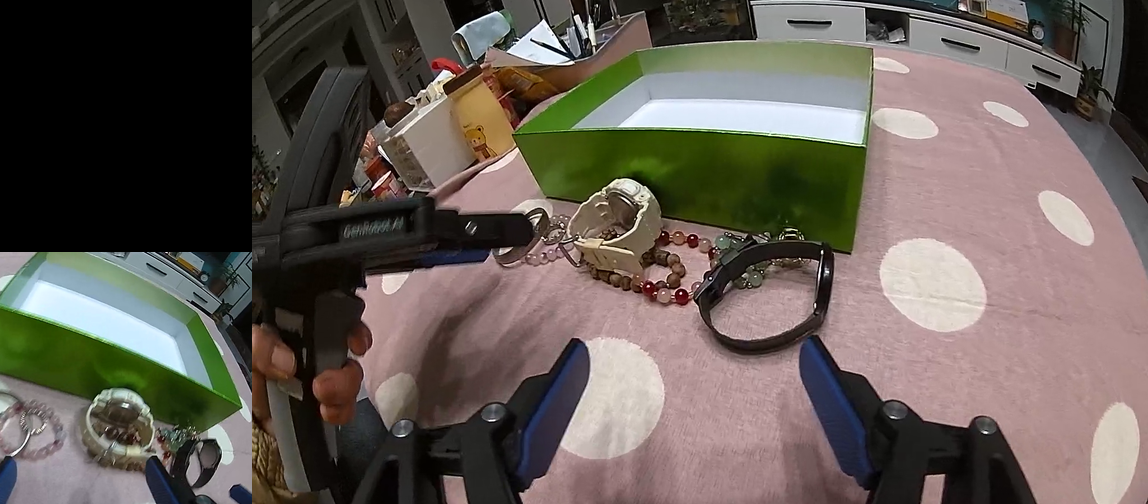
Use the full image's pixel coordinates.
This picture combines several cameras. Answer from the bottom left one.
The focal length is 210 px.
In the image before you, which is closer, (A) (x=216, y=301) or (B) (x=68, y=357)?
(B) (x=68, y=357)

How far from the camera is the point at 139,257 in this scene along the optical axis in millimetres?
1684

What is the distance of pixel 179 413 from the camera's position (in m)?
0.229

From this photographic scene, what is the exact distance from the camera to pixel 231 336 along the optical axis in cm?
276.1

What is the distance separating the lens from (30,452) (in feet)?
0.464

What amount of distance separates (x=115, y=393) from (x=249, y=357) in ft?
9.337

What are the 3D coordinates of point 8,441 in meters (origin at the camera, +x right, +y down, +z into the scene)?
(-0.088, 0.048, 0.136)

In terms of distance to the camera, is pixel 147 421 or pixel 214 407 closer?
pixel 147 421

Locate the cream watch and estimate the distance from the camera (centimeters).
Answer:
(120, 433), 19.1 centimeters

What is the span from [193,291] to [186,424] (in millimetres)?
2140

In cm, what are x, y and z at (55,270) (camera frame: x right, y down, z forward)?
(-10.0, -17.1, 28.2)

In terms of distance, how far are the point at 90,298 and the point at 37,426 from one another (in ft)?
0.788

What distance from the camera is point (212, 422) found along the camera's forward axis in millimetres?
250

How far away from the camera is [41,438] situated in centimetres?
15.3

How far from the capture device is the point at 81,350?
153mm

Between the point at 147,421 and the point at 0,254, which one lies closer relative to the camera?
the point at 147,421

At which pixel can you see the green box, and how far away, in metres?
(81, 358), 0.159 metres

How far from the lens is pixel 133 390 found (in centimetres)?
19.3

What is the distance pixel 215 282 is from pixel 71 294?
2410 mm
